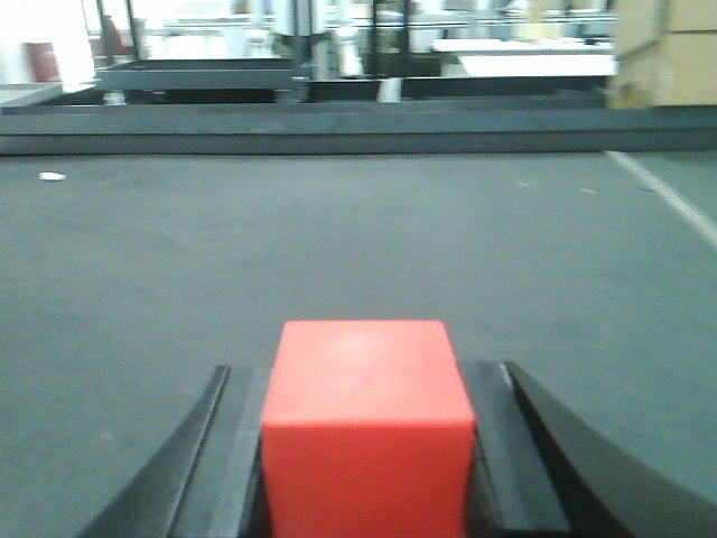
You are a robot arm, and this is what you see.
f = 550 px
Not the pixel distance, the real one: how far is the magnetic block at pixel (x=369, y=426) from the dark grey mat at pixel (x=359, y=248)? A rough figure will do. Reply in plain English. It comes to 619 mm.
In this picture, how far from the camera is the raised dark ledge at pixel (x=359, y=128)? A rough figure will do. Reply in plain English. About 1051 mm.
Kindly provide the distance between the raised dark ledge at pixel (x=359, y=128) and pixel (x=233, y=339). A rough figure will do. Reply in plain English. Straight line: 620 mm.
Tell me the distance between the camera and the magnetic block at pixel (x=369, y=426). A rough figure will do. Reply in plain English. 87 mm from the camera.
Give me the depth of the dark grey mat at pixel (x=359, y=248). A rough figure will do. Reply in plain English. I'd say 705 mm.
